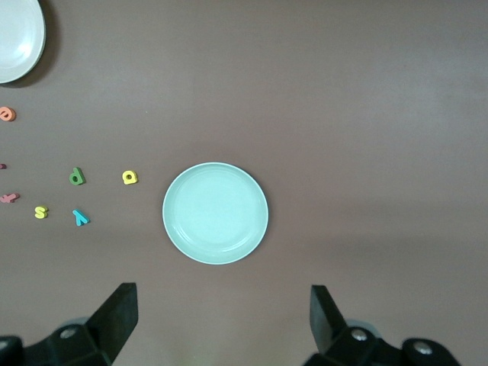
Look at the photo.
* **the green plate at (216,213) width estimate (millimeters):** 200
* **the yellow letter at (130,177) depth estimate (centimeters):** 57.2
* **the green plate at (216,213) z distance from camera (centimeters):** 57.2
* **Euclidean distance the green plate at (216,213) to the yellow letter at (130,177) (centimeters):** 18.3
